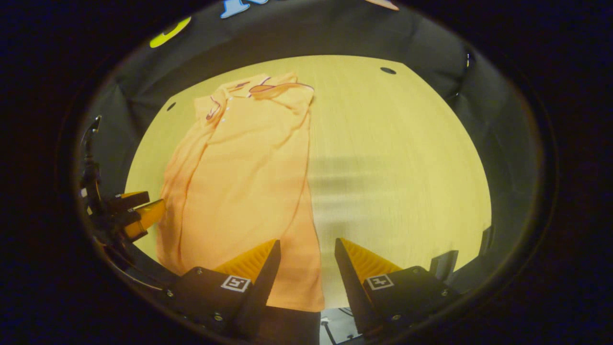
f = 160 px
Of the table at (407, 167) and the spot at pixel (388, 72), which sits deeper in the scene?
the spot at pixel (388, 72)

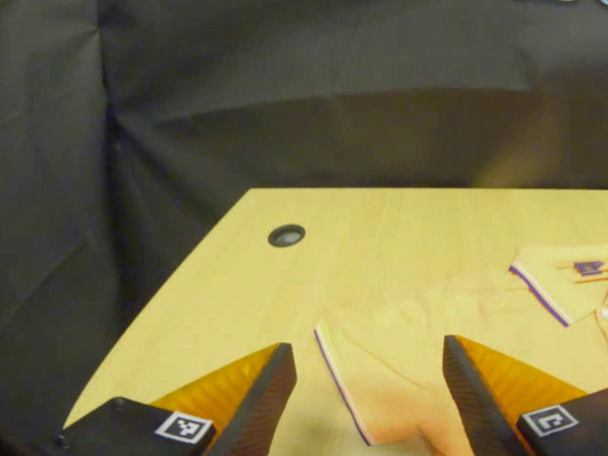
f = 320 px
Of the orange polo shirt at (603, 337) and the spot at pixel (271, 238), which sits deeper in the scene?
the spot at pixel (271, 238)

